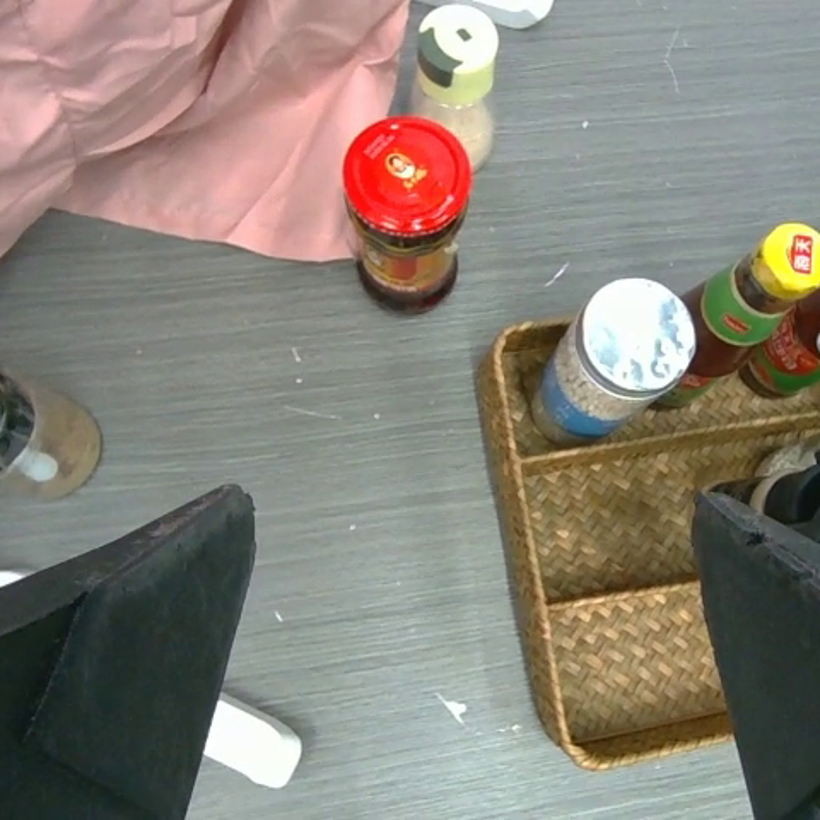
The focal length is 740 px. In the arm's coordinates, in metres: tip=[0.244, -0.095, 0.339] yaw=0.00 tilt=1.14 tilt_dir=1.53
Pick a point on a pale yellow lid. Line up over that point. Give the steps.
Pale yellow lid: at (439, 81)
Spot straight below the gripper: (423, 579)
Gap right in the image ≈ -0.001 m
Gap up in the image ≈ 0.281 m
Image right, in the arm's axes = (cos(yaw), sin(yaw)) = (cos(0.00), sin(0.00)) = (1.000, 0.000)
Image up, in the arm's axes = (-sin(yaw), cos(yaw)) = (0.000, 1.000)
Move = gap right × image right + gap up × image up = -0.001 × (1.000, 0.000) + 0.281 × (0.000, 1.000) = (-0.001, 0.281) m
New position = tip + move = (0.244, -0.095) + (-0.001, 0.281) = (0.243, 0.186) m
Distance to move = √((-0.001)² + 0.281²) = 0.281 m
Lined up to begin with (within 0.02 m)? 0.281 ≥ 0.02, so no
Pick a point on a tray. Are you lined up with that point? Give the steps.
Tray: at (597, 503)
Spot straight below the gripper: (423, 579)
Gap right in the image ≈ 0.112 m
Gap up in the image ≈ 0.049 m
Image right, in the arm's axes = (cos(yaw), sin(yaw)) = (cos(0.00), sin(0.00)) = (1.000, 0.000)
Image up, in the arm's axes = (-sin(yaw), cos(yaw)) = (0.000, 1.000)
Move = gap right × image right + gap up × image up = 0.112 × (1.000, 0.000) + 0.049 × (0.000, 1.000) = (0.112, 0.049) m
New position = tip + move = (0.244, -0.095) + (0.112, 0.049) = (0.356, -0.046) m
Distance to move = √(0.112² + 0.049²) = 0.122 m
Lined up (within 0.02 m)? 0.122 ≥ 0.02, so no
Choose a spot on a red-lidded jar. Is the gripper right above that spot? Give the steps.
Red-lidded jar: at (405, 163)
Spot straight below the gripper: (423, 579)
Gap right in the image ≈ -0.019 m
Gap up in the image ≈ 0.200 m
Image right, in the arm's axes = (cos(yaw), sin(yaw)) = (cos(0.00), sin(0.00)) = (1.000, 0.000)
Image up, in the arm's axes = (-sin(yaw), cos(yaw)) = (0.000, 1.000)
Move = gap right × image right + gap up × image up = -0.019 × (1.000, 0.000) + 0.200 × (0.000, 1.000) = (-0.019, 0.200) m
New position = tip + move = (0.244, -0.095) + (-0.019, 0.200) = (0.225, 0.105) m
Distance to move = √((-0.019)² + 0.200²) = 0.201 m
Lined up (within 0.02 m)? 0.201 ≥ 0.02, so no
